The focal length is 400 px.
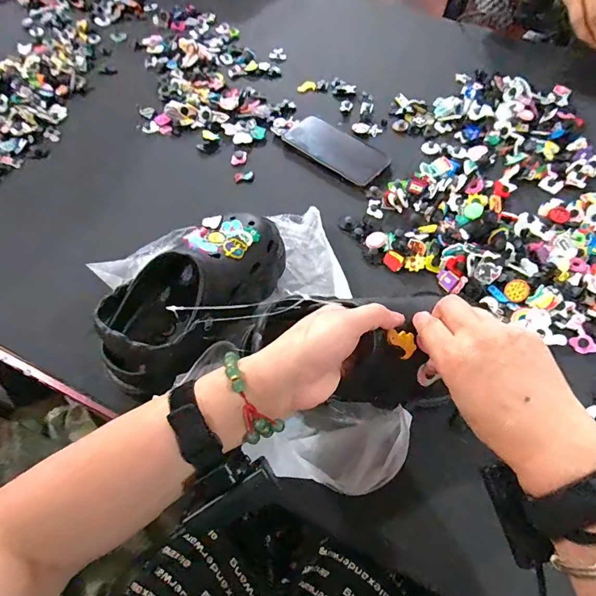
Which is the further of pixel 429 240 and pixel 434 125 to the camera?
pixel 434 125

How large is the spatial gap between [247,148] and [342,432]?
1.515ft

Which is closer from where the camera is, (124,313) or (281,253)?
(124,313)

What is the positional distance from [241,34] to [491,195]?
572 millimetres

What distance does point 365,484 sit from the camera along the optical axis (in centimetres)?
35.4

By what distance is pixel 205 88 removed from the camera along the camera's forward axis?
715 mm

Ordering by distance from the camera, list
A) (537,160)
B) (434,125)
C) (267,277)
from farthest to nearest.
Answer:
(434,125) > (537,160) > (267,277)

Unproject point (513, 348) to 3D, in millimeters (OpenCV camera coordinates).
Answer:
(146, 35, 259)

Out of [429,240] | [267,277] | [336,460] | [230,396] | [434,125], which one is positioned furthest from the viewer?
[434,125]

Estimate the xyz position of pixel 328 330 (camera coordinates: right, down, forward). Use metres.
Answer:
(0.024, 0.026, 0.294)

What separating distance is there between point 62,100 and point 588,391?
2.863 ft

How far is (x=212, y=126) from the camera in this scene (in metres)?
0.664

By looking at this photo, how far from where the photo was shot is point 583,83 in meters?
0.715

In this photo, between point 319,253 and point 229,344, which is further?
point 319,253

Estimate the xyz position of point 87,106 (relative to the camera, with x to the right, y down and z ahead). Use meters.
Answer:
(-0.344, -0.307, 0.713)

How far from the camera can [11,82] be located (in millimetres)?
713

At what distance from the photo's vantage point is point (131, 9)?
0.871m

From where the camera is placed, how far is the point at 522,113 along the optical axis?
672 millimetres

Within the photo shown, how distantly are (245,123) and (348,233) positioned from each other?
0.885 ft

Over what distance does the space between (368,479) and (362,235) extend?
1.024 ft

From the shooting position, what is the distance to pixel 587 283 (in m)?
0.469

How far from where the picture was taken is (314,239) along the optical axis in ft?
1.687

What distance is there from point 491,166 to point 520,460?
20.19 inches
